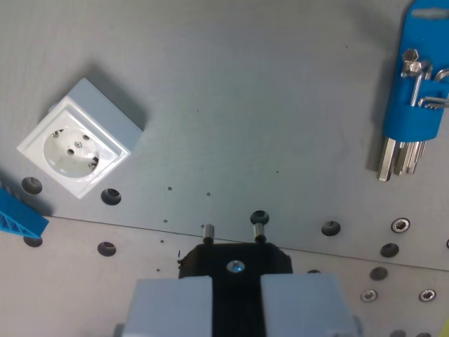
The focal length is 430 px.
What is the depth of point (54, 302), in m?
0.447
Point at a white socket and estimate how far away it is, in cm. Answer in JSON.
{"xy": [85, 137], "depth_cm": 33.1}
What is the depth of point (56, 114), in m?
0.308
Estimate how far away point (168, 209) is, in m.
0.399
